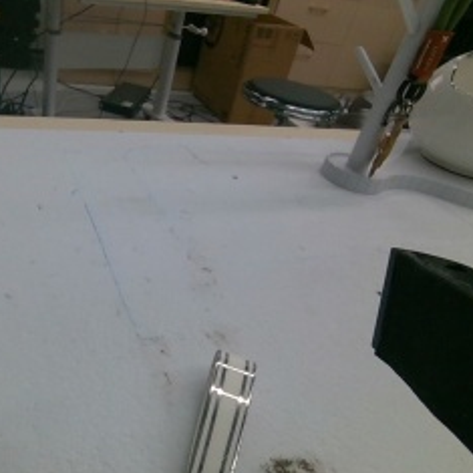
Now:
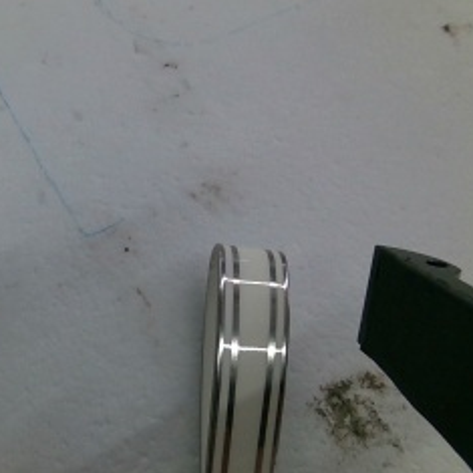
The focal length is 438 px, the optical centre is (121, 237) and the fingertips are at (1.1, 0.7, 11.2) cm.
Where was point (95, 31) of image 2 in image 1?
[166, 243]
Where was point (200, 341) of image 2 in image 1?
[198, 408]
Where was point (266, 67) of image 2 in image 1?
[264, 284]
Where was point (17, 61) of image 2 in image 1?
[119, 246]
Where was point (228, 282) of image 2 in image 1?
[220, 365]
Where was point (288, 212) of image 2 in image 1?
[266, 360]
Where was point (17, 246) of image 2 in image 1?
[97, 332]
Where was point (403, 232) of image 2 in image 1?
[335, 391]
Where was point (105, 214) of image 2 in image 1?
[154, 331]
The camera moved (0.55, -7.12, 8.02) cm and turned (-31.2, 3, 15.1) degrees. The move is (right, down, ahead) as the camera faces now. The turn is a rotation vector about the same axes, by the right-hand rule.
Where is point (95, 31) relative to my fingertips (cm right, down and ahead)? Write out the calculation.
Same point in image 1: (166, 243)
Lens distortion: small
With the camera's turn undone = (166, 243) rotated by (31.2, -3, -15.1) degrees = (113, -28)
Disparity in y = -28 - 31 = -59 px
Pixels from centre = -28 - 237 = -265 px
Depth = (focal length * move down - pixels from centre * move ahead) / disparity = (438 * (-7.12) - (-265) * 8.02) / (-59) = (-3118.56 - (-2125.3)) / (-59) = -993.26 / (-59) = 16.8 cm
Right of the camera = (x - centre x) * depth / focal length = (95 - 121) * 16.8 / 438 = -1.0 cm
Down from the camera = (y - centre y) * depth / focal length = (31 - 237) * 16.8 / 438 = -7.9 cm
Offset = (right, down, depth) - fingertips = (-1.0, -7.9, 16.8) - (1.1, 0.7, 11.2) = (-2.1, -8.6, 5.6) cm
Between the fingers? no
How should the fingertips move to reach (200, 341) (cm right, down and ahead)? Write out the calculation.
Same point in image 1: (198, 408)
Lens distortion: small
With the camera's turn undone = (198, 408) rotated by (31.2, -3, -15.1) degrees = (180, 141)
Disparity in y = 141 - 341 = -200 px
Pixels from centre = 141 - 237 = -96 px
Depth = (focal length * move down - pixels from centre * move ahead) / disparity = (438 * (-7.12) - (-96) * 8.02) / (-200) = (-3118.56 - (-769.92)) / (-200) = -2348.64 / (-200) = 11.7 cm
Right of the camera = (x - centre x) * depth / focal length = (200 - 121) * 11.7 / 438 = 2.1 cm
Down from the camera = (y - centre y) * depth / focal length = (341 - 237) * 11.7 / 438 = 2.8 cm
Offset = (right, down, depth) - fingertips = (2.1, 2.8, 11.7) - (1.1, 0.7, 11.2) = (1.0, 2.1, 0.5) cm
Between the fingers? no
